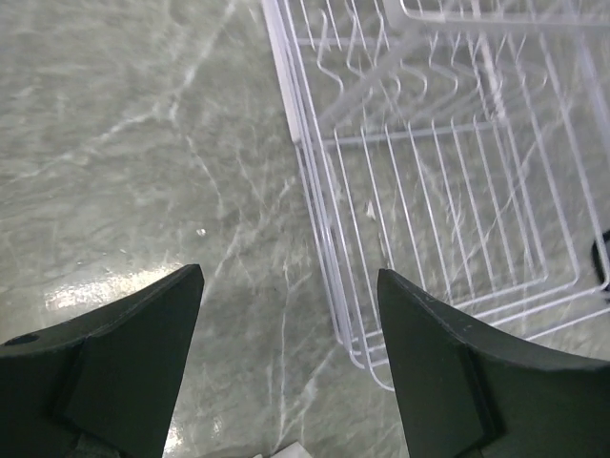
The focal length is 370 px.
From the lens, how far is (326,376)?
36.1cm

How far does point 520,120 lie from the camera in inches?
19.11

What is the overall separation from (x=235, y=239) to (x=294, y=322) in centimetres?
9.7

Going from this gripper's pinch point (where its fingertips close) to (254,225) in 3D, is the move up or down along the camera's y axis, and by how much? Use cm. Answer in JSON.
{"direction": "up", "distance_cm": 2.3}

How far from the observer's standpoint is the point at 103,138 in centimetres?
33.6

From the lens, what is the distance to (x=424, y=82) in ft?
1.47

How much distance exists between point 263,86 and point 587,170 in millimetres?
453

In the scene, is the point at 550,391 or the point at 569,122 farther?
the point at 569,122

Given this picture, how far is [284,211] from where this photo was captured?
374 mm

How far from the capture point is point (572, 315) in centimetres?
46.0

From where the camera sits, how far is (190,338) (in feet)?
0.44

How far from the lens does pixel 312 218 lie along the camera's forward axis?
377 millimetres

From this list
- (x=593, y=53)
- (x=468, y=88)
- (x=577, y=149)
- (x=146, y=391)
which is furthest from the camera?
(x=593, y=53)

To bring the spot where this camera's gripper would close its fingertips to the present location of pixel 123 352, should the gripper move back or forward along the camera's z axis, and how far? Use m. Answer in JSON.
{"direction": "back", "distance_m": 0.062}

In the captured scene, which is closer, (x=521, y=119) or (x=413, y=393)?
(x=413, y=393)

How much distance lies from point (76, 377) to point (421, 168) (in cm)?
41.3

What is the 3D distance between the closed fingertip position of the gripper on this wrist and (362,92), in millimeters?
164

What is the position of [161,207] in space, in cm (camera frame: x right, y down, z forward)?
(-13.0, -2.2, 34.2)

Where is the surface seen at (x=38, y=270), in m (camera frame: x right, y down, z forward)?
(-0.220, 0.032, 0.306)

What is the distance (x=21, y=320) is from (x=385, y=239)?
1.109 feet

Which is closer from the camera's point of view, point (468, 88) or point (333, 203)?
point (333, 203)

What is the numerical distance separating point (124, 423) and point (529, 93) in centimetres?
58.4

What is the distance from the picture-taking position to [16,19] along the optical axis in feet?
1.08

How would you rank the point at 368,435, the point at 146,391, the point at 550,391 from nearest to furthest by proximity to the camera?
the point at 550,391 → the point at 146,391 → the point at 368,435

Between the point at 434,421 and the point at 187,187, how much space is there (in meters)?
0.31

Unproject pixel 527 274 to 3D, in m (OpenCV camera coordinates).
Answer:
(0.272, 0.052, 0.450)

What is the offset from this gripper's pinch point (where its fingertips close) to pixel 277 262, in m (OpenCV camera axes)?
(-0.019, 0.013, 0.215)
